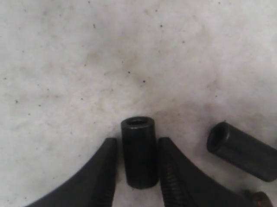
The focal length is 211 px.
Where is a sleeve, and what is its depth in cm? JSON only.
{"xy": [138, 160], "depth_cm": 10.5}
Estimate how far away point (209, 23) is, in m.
0.106
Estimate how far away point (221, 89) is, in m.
0.113
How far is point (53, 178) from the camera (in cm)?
12.5
